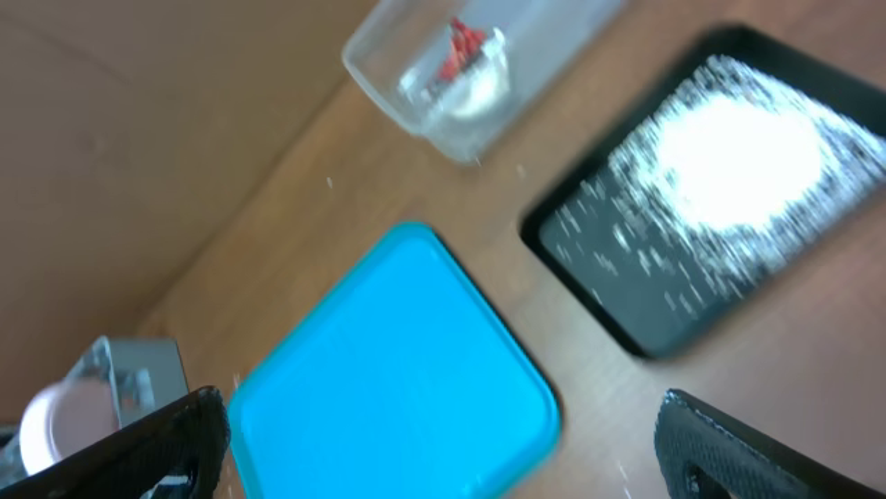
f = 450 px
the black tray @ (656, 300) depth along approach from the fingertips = 0.28 m
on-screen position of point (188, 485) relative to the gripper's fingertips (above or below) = below
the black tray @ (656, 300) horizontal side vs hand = right
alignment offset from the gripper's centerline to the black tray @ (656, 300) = 0.20 m right, 0.14 m down
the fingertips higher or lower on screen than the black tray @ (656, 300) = lower
